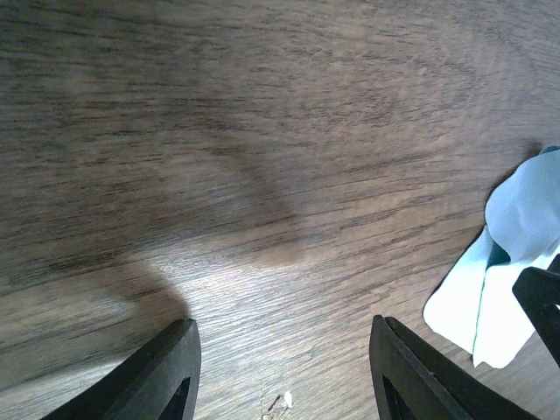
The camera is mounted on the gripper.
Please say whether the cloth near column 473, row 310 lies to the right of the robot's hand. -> Yes.
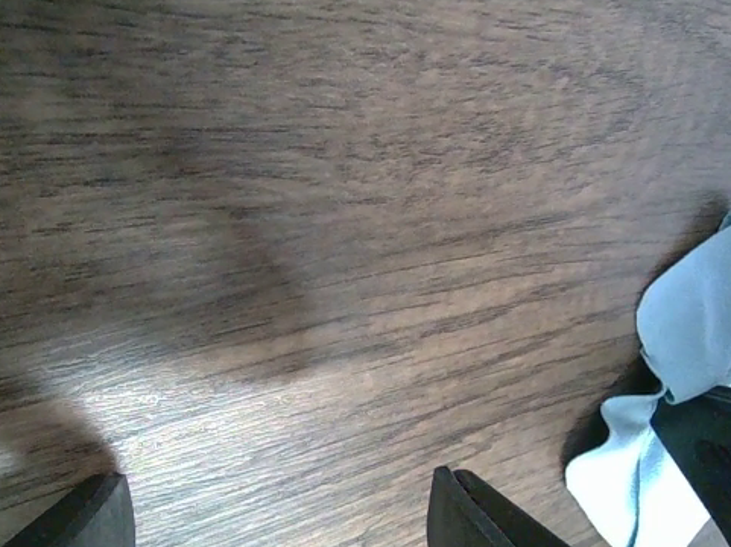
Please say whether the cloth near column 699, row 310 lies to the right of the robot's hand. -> Yes.
